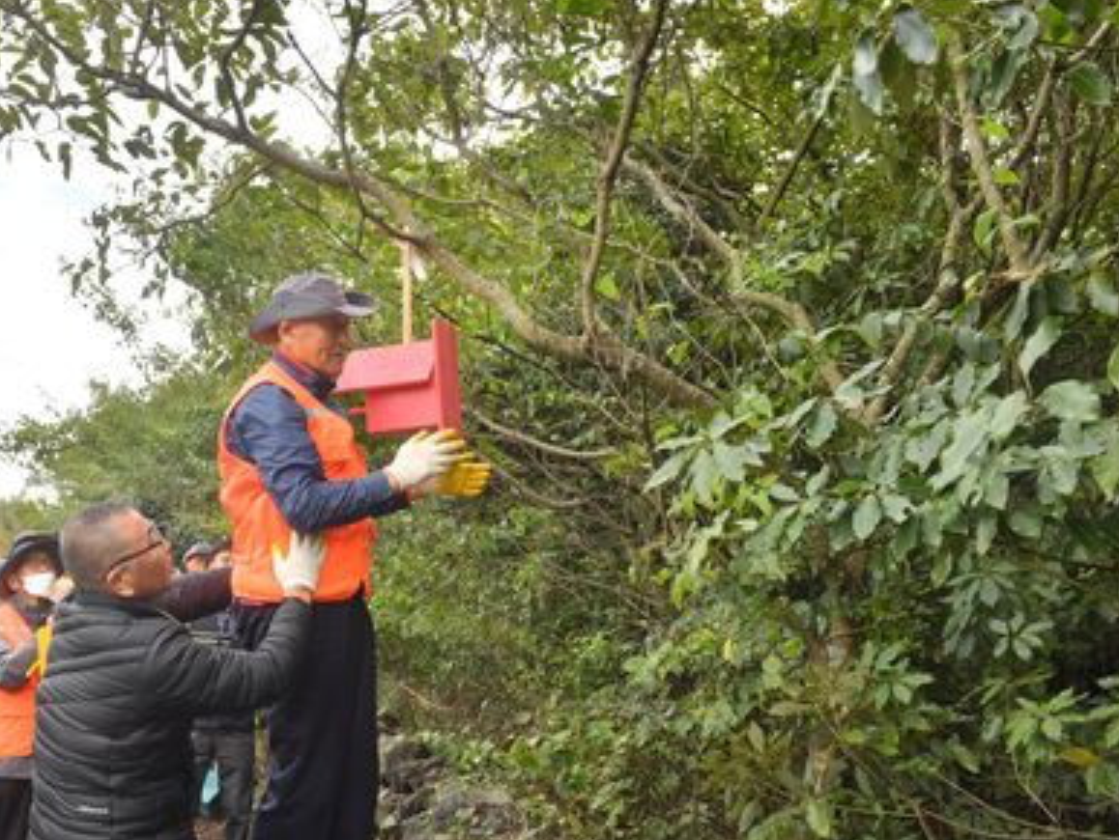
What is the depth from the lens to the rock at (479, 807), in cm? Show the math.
Edges: (431, 804), (515, 807)
Real span across the view ≈ 35.2 cm
Apparent span = √((515 - 431)² + (807 - 804)²) = 84 px
Focal length ≈ 1320 px
Depth = focal length × real span / apparent span = 1320 × 35.2 / 84 = 553.1 cm
